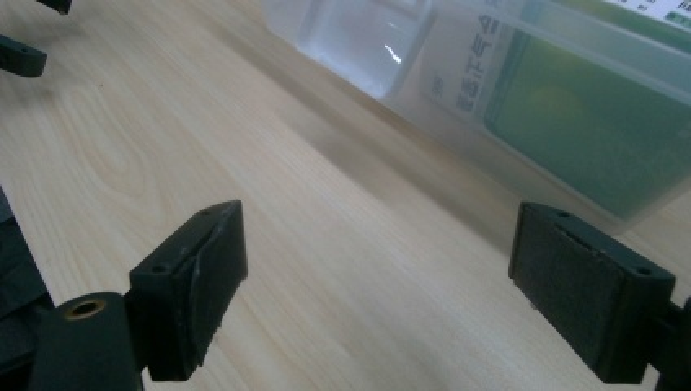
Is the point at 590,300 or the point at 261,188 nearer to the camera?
the point at 590,300

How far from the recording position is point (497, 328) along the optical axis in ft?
0.53

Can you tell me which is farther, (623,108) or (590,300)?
(623,108)

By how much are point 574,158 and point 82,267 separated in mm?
262

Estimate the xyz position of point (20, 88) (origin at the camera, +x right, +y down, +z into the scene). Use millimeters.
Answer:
(-248, -83, 270)

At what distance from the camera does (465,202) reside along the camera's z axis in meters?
0.20

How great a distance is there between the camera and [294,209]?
201 mm

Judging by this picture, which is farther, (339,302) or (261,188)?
(261,188)

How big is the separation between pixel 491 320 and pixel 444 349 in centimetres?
2.7

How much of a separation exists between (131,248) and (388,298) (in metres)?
0.14

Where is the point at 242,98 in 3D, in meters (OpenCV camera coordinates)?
(-0.072, -0.069, 0.250)

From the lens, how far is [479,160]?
0.689 ft

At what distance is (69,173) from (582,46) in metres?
0.29

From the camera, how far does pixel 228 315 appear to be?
0.17 meters

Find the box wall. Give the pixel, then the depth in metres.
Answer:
(455, 74), 0.201 metres

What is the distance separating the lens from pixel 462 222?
192 mm

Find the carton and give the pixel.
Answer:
(587, 123)

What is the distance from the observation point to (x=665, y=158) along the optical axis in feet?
0.47

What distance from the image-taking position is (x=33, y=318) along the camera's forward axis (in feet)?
0.87
